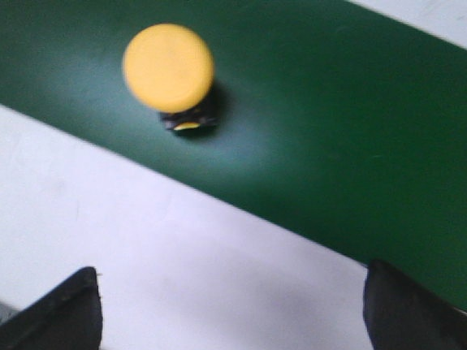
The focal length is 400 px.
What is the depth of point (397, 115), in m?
0.242
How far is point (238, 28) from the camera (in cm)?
24.2
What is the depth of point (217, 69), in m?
0.242
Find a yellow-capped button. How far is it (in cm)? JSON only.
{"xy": [166, 58], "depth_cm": 17.3}
